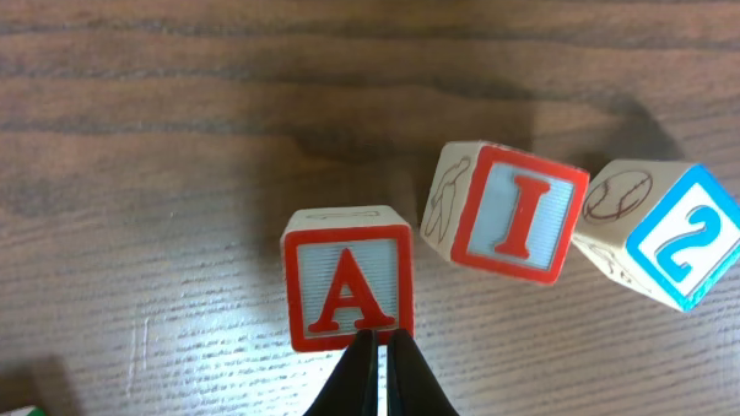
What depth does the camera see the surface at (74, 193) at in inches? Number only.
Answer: 4.4
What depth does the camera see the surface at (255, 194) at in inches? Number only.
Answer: 4.6
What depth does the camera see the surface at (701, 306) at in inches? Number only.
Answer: 5.5
